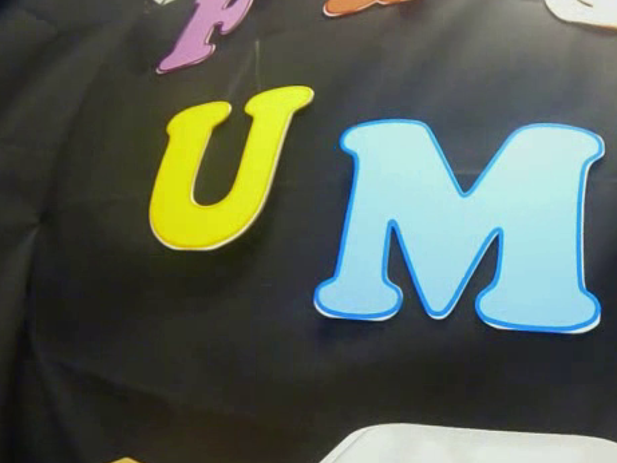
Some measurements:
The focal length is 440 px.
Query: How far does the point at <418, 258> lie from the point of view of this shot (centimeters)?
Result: ~49.5 centimeters
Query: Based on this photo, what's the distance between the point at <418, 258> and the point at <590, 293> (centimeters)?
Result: ~21.2 centimeters
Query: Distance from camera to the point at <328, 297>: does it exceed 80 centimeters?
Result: no
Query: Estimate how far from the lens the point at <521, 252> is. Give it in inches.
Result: ~17.3 inches
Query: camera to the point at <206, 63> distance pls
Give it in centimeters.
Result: ~82.8 centimeters
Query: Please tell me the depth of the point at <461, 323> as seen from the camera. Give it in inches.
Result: ~18.1 inches
